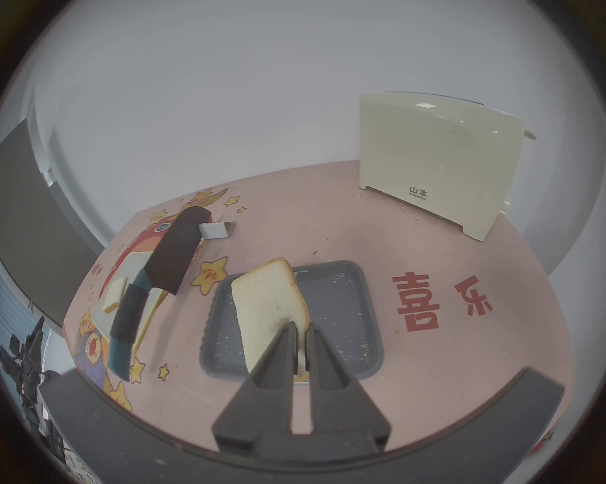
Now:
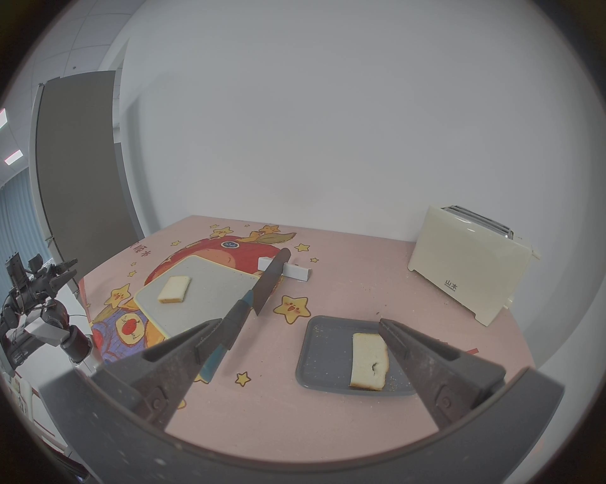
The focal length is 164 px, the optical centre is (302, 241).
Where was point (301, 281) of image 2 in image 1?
[223, 239]
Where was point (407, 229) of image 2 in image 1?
[354, 145]
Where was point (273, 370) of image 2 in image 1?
[187, 357]
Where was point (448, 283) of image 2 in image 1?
[414, 191]
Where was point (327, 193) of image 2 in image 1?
[246, 131]
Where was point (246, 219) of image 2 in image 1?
[181, 194]
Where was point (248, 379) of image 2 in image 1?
[167, 372]
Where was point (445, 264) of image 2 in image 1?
[402, 165]
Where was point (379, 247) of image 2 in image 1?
[322, 173]
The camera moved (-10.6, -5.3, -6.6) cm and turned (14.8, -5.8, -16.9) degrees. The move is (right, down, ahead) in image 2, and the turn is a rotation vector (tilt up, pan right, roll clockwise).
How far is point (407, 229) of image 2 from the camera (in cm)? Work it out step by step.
Same point in image 1: (354, 145)
Lens distortion: too large to triangulate
Depth by eye ≈ 45.5 cm
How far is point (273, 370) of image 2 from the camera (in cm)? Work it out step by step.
Same point in image 1: (187, 357)
Lens distortion: too large to triangulate
Depth by eye ≈ 17.7 cm
